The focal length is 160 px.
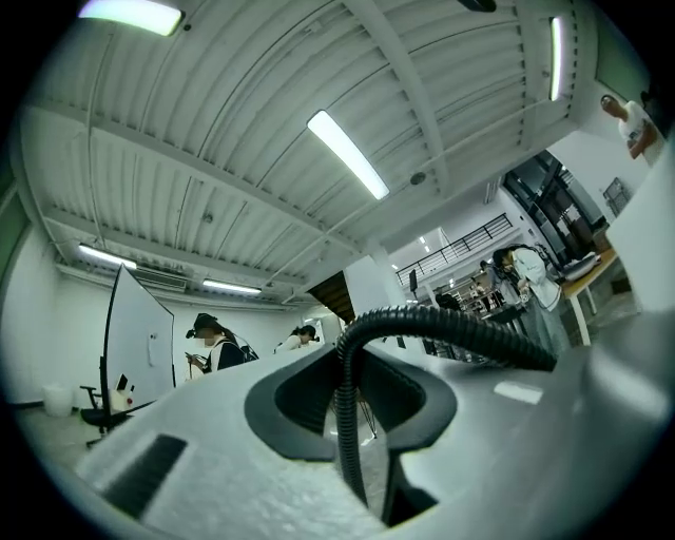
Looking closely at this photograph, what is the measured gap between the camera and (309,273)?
379.1 cm

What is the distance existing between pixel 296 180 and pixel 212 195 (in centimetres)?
104.1

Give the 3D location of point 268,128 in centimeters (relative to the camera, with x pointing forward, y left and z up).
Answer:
(110.2, 67.6, 128.3)

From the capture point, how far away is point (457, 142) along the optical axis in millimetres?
1500

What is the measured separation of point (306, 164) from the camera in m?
1.540

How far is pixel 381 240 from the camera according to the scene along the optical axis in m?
2.902

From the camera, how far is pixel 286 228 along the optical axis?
232.6 centimetres

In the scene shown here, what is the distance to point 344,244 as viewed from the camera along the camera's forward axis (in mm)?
2732

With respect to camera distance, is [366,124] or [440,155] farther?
[440,155]

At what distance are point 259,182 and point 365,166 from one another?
117.3 centimetres

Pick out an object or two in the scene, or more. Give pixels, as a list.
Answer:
- hose (346,443)

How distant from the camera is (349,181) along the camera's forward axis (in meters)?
1.887

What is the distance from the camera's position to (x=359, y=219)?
2.574m

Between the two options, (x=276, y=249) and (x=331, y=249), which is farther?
(x=331, y=249)

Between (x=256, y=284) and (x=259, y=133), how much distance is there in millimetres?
3075

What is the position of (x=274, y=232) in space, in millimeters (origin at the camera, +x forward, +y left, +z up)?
(2330, 1045, 548)

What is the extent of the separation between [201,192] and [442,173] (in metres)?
3.062

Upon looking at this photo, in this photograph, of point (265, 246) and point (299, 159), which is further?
point (265, 246)
